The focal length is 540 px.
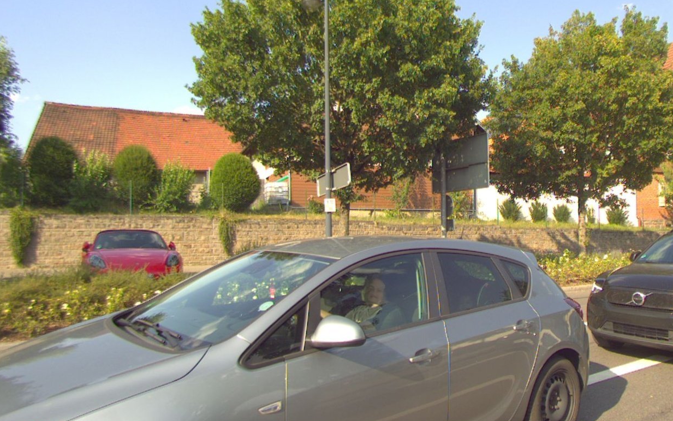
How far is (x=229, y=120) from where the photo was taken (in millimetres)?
13151

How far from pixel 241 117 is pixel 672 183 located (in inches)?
1151

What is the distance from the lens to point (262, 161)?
46.2 ft

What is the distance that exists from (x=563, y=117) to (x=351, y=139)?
7.14m

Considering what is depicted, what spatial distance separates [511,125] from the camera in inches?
707

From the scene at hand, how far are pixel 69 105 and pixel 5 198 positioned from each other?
2436 cm

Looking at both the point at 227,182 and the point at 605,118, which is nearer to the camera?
the point at 605,118

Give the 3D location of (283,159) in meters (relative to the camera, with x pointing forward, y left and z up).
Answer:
(14.10, 1.31, 1.24)

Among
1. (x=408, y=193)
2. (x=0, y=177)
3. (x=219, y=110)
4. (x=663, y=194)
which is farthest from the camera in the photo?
(x=663, y=194)

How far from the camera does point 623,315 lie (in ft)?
19.7

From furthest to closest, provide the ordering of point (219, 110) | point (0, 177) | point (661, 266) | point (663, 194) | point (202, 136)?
1. point (202, 136)
2. point (663, 194)
3. point (0, 177)
4. point (219, 110)
5. point (661, 266)

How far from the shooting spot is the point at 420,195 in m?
28.4

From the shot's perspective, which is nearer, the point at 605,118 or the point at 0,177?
the point at 605,118

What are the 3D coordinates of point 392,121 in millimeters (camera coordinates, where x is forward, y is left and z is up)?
(11944, -1255, 1886)

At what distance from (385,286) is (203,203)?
847 inches

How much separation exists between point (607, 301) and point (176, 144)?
38033 mm

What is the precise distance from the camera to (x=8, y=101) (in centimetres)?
2343

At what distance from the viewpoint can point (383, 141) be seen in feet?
41.7

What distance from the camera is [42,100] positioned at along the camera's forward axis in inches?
1672

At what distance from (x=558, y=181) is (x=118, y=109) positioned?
36.0 meters

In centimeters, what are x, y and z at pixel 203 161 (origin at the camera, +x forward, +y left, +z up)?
(3897, 906, 318)

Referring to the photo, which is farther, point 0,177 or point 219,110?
point 0,177

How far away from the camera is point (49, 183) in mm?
21313
